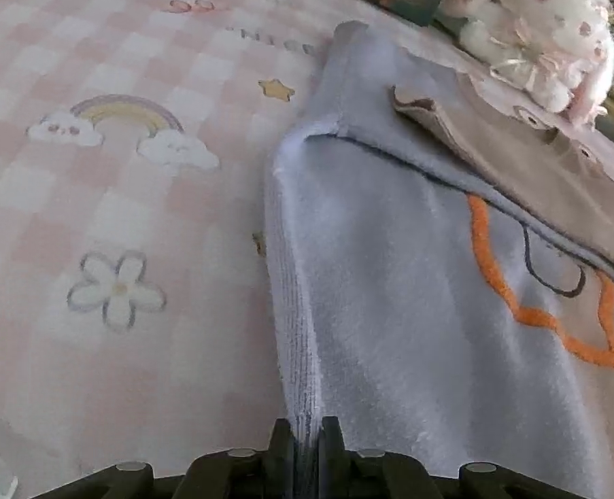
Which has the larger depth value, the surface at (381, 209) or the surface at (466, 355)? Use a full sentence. In this photo, of the surface at (381, 209) and the surface at (466, 355), the more distant one is the surface at (381, 209).
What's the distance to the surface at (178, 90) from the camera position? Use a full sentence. The camera sees the surface at (178, 90) at a depth of 29.9 cm.
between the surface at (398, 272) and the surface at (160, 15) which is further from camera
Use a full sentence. In terms of distance to the camera, between the surface at (398, 272) and the surface at (160, 15) the larger belongs to the surface at (160, 15).
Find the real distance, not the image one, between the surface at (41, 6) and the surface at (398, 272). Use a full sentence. The vector from the surface at (41, 6) to the surface at (398, 272) has a length of 32.5 cm.
